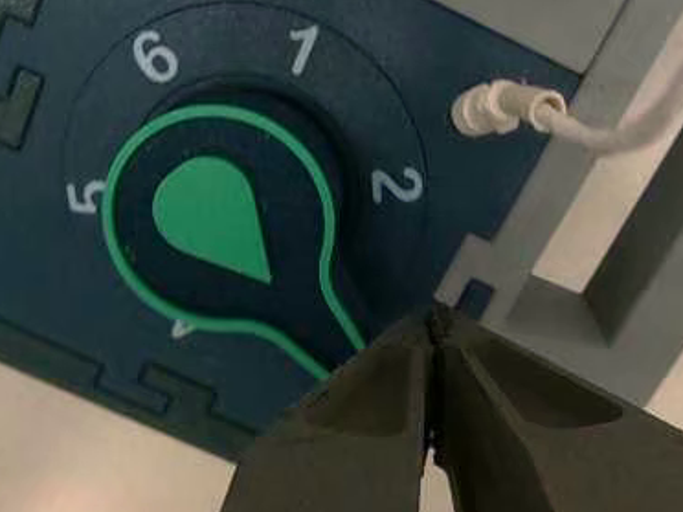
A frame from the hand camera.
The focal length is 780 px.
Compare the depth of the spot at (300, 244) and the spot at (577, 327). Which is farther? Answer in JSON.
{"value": "spot at (577, 327)"}
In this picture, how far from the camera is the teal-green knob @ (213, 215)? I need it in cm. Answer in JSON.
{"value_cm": 13.7}
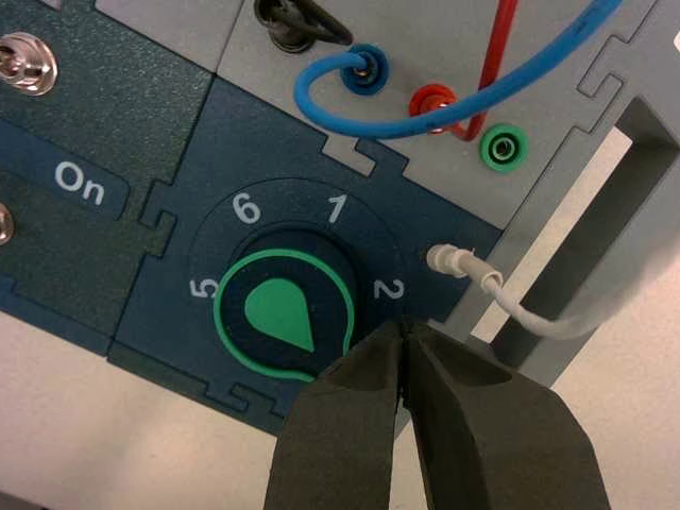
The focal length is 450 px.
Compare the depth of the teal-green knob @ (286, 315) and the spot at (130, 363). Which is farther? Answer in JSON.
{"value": "spot at (130, 363)"}
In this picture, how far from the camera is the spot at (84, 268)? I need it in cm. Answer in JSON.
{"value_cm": 15.8}
